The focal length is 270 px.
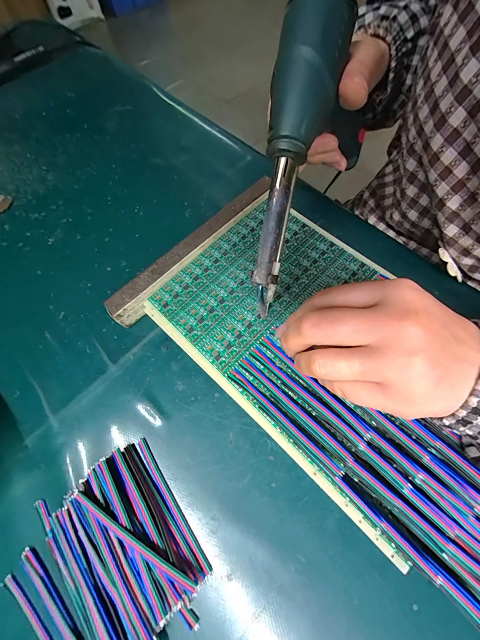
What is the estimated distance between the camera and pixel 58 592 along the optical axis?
16.9 centimetres

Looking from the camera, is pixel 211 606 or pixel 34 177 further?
pixel 34 177

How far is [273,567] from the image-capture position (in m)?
0.17

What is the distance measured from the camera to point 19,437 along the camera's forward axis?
0.21 m

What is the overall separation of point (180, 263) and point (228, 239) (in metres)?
0.05

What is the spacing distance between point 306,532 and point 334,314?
5.68 inches

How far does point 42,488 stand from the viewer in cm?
19.2

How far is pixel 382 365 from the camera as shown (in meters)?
0.13

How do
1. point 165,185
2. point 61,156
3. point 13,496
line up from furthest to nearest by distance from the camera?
1. point 61,156
2. point 165,185
3. point 13,496

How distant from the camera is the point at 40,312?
25.2 centimetres

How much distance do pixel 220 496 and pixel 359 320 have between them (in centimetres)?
15.2

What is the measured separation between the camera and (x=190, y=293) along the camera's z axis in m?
0.23

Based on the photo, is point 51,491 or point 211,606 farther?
point 51,491

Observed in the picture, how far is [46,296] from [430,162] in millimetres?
353

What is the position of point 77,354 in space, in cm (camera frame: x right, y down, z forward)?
(-14.2, 3.0, 23.2)

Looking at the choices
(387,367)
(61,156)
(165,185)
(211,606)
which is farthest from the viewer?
(61,156)

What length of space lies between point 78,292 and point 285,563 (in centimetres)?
27.4

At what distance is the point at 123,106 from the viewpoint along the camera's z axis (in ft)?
1.24

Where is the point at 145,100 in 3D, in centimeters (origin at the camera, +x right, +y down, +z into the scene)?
(-13.9, -32.2, 39.0)

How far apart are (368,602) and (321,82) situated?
314 mm

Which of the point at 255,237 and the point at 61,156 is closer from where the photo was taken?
the point at 255,237

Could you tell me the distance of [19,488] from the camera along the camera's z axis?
0.632ft

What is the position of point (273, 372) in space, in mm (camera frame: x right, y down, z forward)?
(26, 40, 201)
